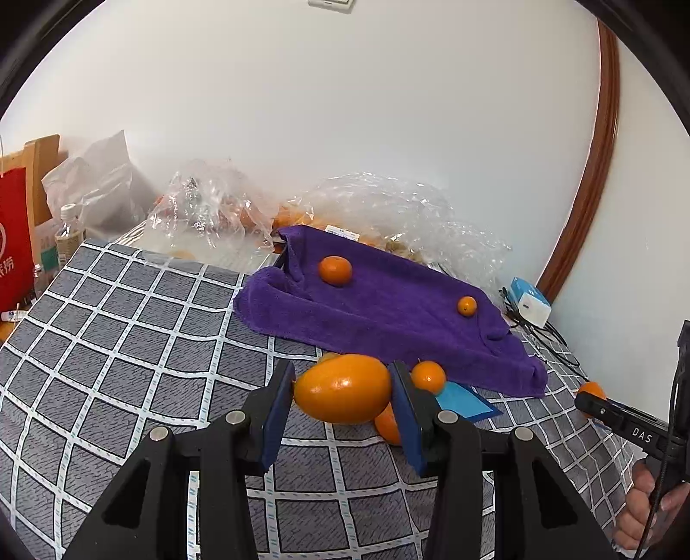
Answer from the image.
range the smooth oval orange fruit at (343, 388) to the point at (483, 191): 23.1 in.
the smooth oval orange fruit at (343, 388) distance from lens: 3.8 in.
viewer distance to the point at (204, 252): 11.0 in.
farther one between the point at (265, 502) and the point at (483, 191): The point at (483, 191).
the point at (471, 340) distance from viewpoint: 12.6 in.
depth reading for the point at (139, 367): 5.7 in.
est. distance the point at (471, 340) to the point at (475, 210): 13.9 in.
